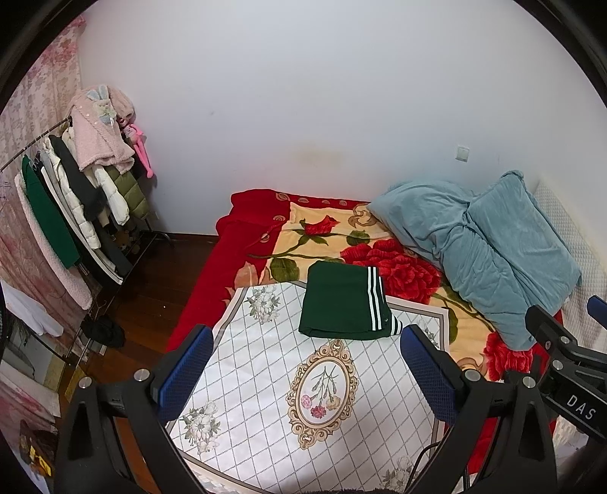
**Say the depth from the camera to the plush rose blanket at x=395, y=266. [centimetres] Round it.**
92

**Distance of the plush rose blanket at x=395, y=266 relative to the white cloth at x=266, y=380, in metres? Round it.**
0.66

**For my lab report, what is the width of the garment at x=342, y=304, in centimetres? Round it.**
30

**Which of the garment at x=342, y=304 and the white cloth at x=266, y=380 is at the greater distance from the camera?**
garment

